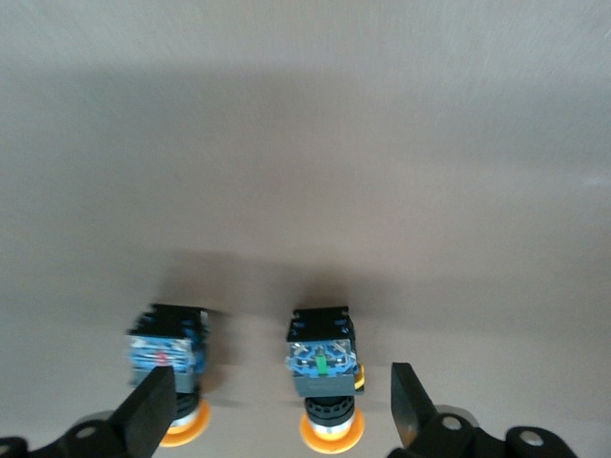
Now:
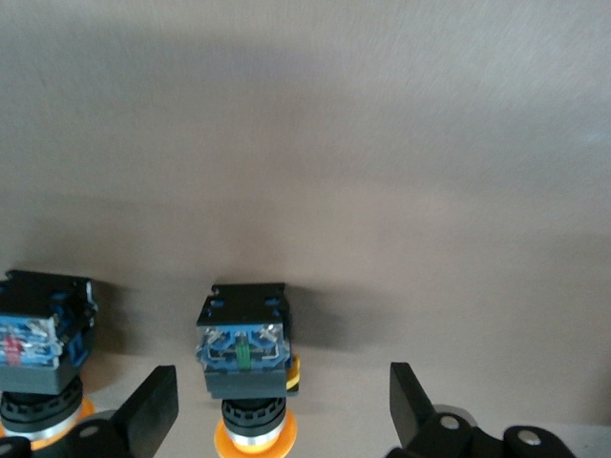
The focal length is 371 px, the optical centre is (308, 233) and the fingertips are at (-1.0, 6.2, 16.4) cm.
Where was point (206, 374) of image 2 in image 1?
[294, 378]
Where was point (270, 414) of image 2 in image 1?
[343, 409]
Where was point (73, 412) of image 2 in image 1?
[196, 407]
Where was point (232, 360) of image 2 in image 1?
[313, 367]
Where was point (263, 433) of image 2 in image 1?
[338, 424]
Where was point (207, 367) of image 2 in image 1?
[295, 373]
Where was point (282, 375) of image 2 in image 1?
[351, 378]
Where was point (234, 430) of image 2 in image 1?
[316, 421]
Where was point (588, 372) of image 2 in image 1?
out of view
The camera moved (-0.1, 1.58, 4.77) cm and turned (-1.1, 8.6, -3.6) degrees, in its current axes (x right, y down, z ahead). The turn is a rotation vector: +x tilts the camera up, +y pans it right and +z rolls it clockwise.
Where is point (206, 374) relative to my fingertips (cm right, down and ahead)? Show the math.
Same point in image 1: (294, 378)
Lens distortion: small
Corrected for the turn = (294, 378) rotated by (1.1, -8.6, 3.6) degrees = (229, 370)
Parallax in x = 229 − 206 = 23 px
Pixels from centre = 229 − 308 = -79 px
Depth = (focal length × move right − pixels from centre × move ahead) / parallax = (371 × (-0.1) − (-79) × 4.77) / 23 = (-37.1 − (-376.83)) / 23 = 339.73 / 23 = 14.8 cm
Right of the camera = (x − centre x) × depth / focal length = (206 − 308) × 14.8 / 371 = -4.1 cm
Down from the camera = (y − centre y) × depth / focal length = (374 − 233) × 14.8 / 371 = 5.6 cm
From the fingertips = (right, down, depth) − fingertips = (-4.1, 5.6, 14.8) − (-1.0, 6.2, 16.4) = (-3.1, -0.6, -1.6) cm
Between the fingers? maybe
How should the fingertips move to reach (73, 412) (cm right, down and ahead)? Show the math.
Same point in image 1: (196, 407)
Lens distortion: small
Corrected for the turn = (196, 407) rotated by (1.1, -8.6, 3.6) degrees = (122, 399)
Parallax in x = 122 − 73 = 49 px
Pixels from centre = 122 − 308 = -186 px
Depth = (focal length × move right − pixels from centre × move ahead) / parallax = (371 × (-0.1) − (-186) × 4.77) / 49 = (-37.1 − (-887.22)) / 49 = 850.12 / 49 = 17.3 cm
Right of the camera ≈ -11.1 cm
Down from the camera ≈ 8.5 cm
From the fingertips = (right, down, depth) − fingertips = (-11.1, 8.5, 17.3) − (-1.0, 6.2, 16.4) = (-10.1, 2.3, 0.9) cm
Between the fingers? no
